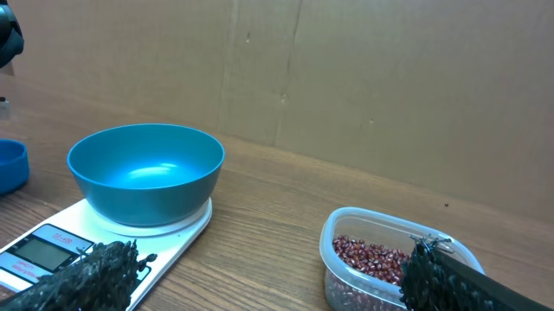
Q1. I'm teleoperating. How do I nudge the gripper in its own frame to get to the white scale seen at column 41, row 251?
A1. 234 millimeters left; 133 millimeters down; 138 millimeters forward

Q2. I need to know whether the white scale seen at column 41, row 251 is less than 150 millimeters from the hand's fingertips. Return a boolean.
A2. False

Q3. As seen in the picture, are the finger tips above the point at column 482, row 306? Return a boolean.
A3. True

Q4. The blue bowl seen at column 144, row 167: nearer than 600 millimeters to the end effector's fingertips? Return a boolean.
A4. True

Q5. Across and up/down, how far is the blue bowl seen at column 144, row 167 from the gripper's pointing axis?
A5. 185 millimeters left; 110 millimeters down

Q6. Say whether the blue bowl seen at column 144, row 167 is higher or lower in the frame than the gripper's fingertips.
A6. Higher

